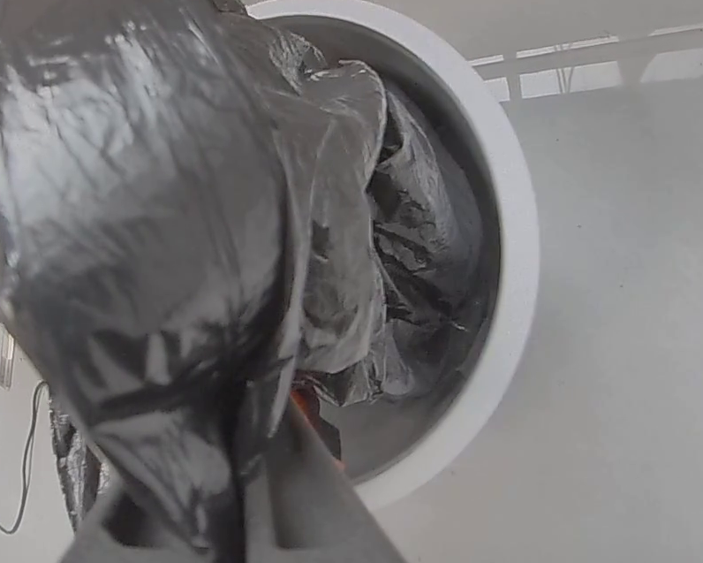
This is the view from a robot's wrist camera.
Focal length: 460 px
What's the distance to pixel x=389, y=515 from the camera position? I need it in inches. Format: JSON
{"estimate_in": 16.5}
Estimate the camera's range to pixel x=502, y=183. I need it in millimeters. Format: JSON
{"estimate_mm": 158}
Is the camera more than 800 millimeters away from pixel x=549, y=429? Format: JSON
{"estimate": false}
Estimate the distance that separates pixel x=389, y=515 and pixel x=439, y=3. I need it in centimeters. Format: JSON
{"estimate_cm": 47.4}
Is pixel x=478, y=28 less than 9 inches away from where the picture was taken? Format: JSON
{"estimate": false}
